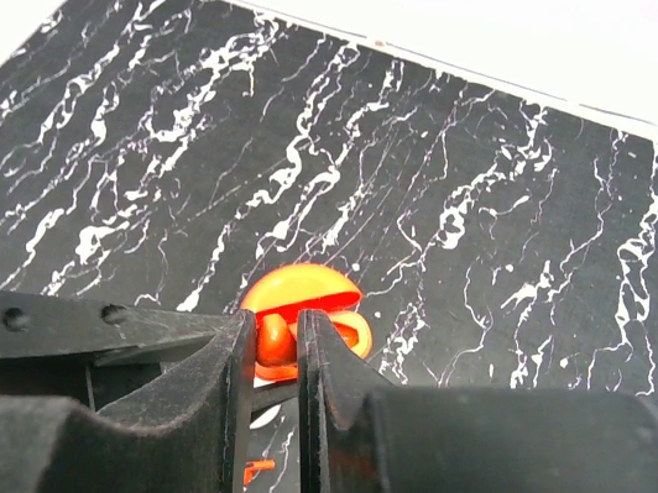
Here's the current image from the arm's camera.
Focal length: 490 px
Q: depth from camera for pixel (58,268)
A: About 0.451 m from the camera.
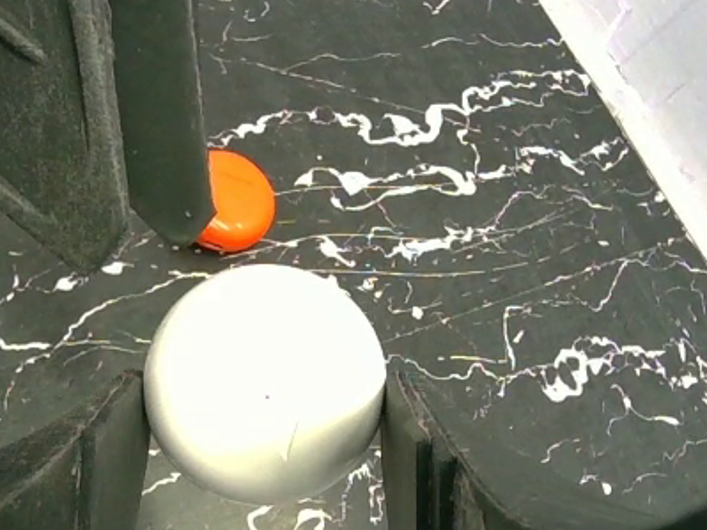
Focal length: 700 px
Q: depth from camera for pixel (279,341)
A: About 0.133 m from the camera.
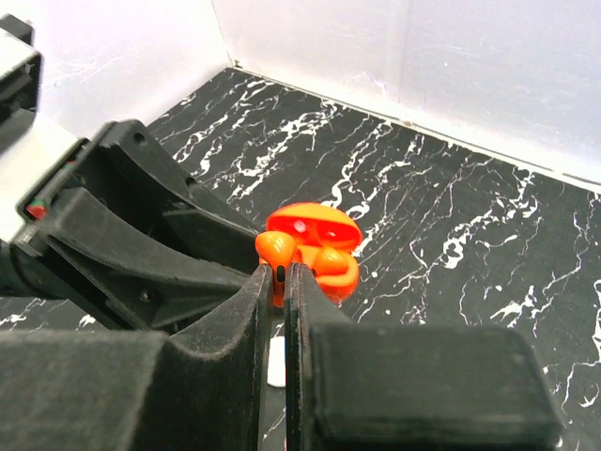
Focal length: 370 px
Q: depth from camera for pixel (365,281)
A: About 0.432 m from the camera.
